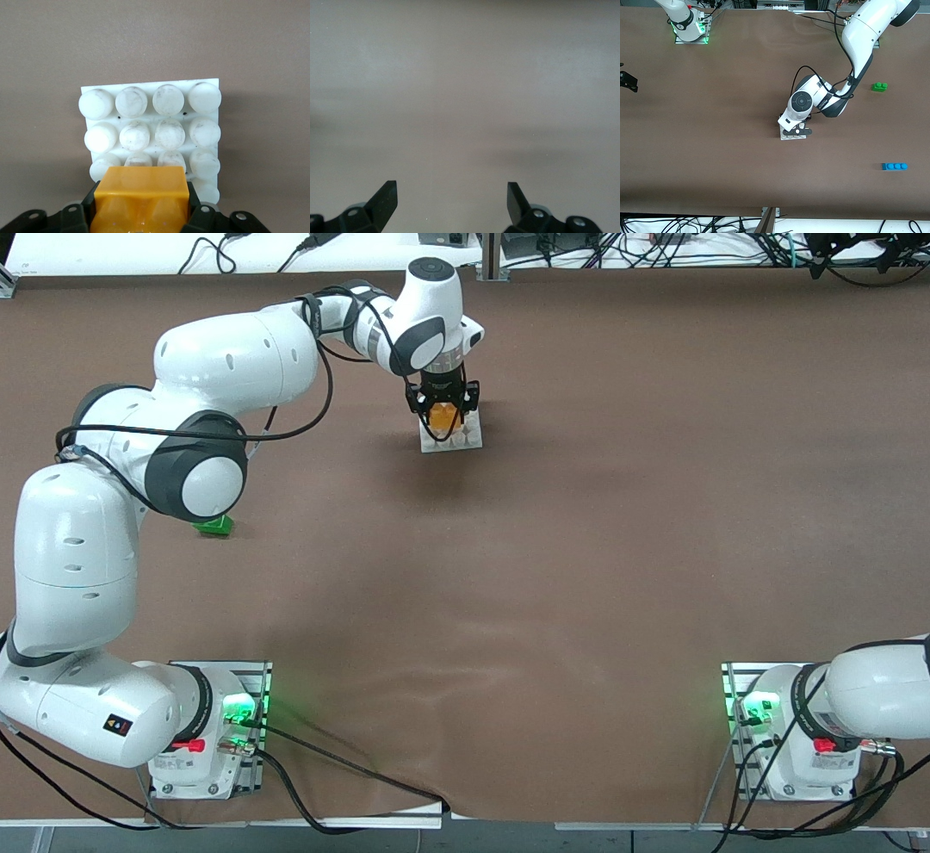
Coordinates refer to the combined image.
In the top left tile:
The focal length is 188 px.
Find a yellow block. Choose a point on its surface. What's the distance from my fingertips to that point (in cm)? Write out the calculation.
Where the fingertips would meet: at (145, 189), depth: about 16.4 cm
Yellow block: at (140, 192), depth: about 12.0 cm
Ahead = object depth - fingertip depth = 12.0 - 16.4 = -4.4 cm
Right of the fingertips: about 0.0 cm
Down from the fingertips: about -1.5 cm
Distance = sqrt(ahead^2 + right^2 + down^2) = sqrt((-4.4)^2 + 0.0^2 + (-1.5)^2) = 4.6 cm
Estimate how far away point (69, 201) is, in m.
0.213
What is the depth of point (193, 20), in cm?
16.6
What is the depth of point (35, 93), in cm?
18.3
